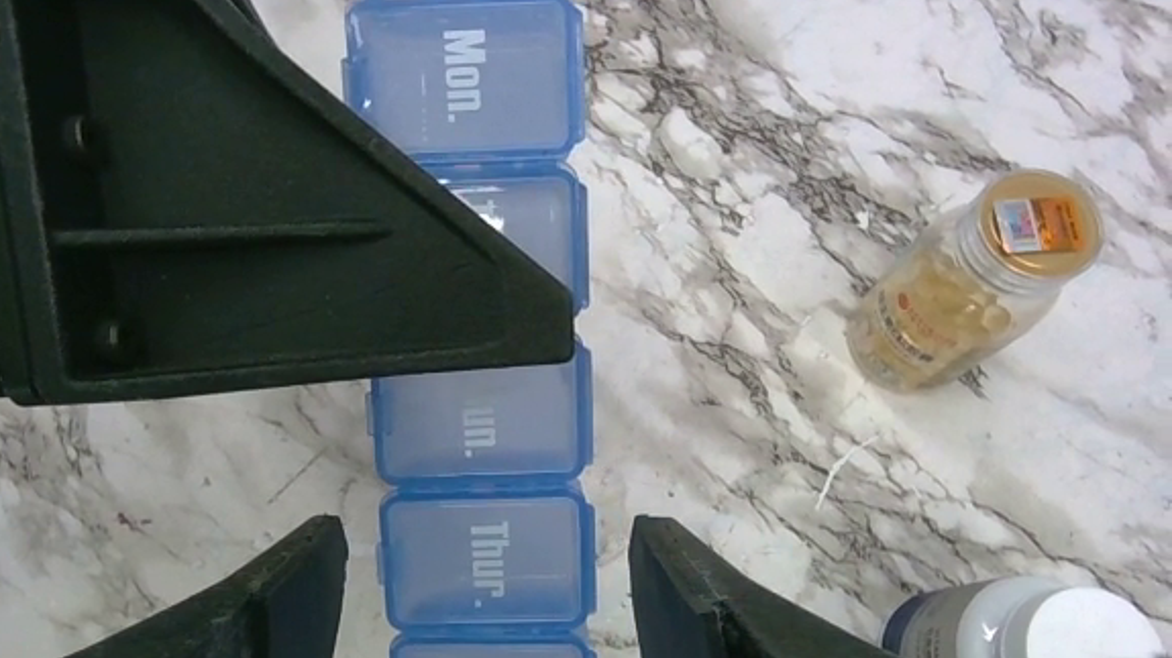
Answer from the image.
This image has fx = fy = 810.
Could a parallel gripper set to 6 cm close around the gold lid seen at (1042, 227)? Yes
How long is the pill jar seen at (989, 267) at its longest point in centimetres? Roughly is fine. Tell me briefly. The longest side of the pill jar seen at (989, 267) is approximately 10 cm.
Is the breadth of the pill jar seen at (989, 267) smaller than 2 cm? No
